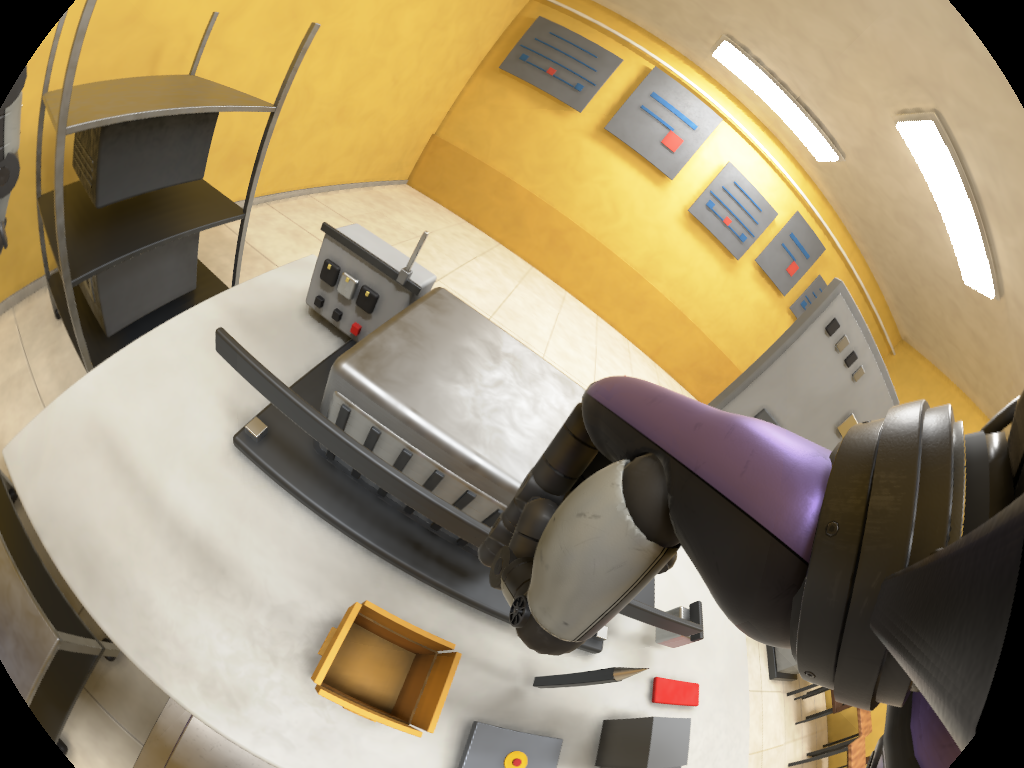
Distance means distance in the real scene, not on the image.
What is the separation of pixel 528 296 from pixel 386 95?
9.481ft

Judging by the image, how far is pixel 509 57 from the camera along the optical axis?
327.5cm

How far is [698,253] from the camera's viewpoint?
4253 millimetres

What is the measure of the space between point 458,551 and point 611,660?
1.439 feet

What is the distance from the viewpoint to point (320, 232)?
2.534 meters

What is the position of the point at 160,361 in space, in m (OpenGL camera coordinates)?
(-0.698, 0.045, -0.444)

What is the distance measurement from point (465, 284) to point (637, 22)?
4.406 metres

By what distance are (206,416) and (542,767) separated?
2.791 feet

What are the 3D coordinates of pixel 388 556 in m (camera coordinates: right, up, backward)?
(-0.201, -0.281, -0.500)

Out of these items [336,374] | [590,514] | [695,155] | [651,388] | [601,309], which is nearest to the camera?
[590,514]

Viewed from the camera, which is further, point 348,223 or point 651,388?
point 348,223

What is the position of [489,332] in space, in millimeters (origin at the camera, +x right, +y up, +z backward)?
(-44, 100, -675)

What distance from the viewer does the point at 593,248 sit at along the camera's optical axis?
4569 mm

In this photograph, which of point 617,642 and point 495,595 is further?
point 617,642

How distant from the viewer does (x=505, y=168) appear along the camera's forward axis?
4291 mm

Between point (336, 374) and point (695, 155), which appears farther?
point (695, 155)

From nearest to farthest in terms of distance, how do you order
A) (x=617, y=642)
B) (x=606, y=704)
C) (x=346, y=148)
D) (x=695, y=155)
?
(x=606, y=704), (x=617, y=642), (x=346, y=148), (x=695, y=155)

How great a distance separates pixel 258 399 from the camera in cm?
55.8

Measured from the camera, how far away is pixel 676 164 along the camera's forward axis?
11.849ft

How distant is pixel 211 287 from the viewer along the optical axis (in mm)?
1245

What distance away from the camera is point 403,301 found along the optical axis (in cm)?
68.2

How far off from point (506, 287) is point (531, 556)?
12.532 feet

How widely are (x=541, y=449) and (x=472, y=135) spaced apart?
16.866ft
